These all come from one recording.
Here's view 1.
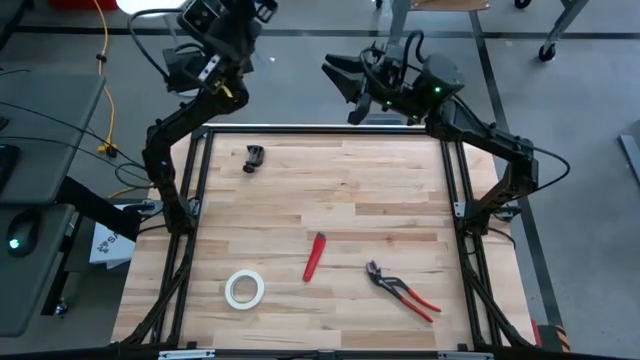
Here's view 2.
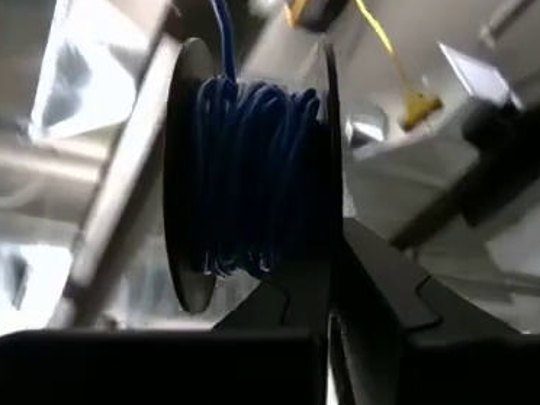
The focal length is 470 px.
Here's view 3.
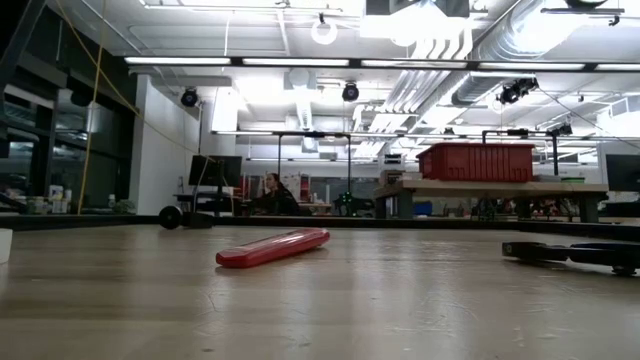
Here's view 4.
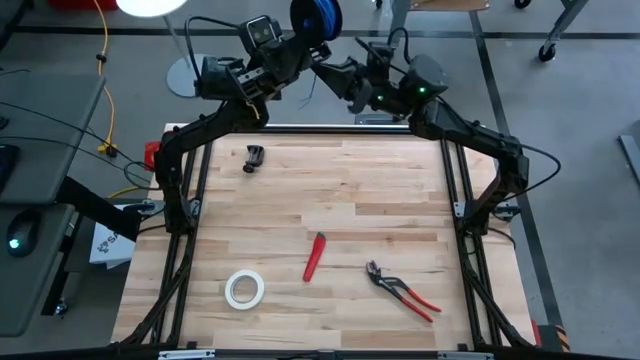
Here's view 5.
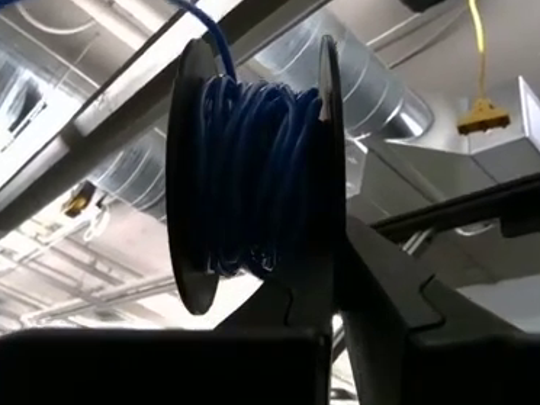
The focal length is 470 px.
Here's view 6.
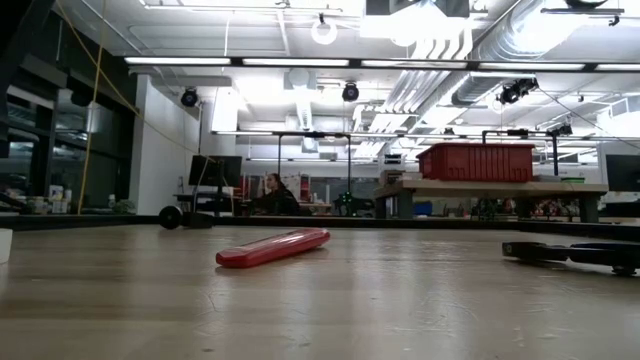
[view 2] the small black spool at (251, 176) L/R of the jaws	Left.
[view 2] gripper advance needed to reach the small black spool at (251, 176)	0.7 cm.
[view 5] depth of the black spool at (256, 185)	11.2 cm.
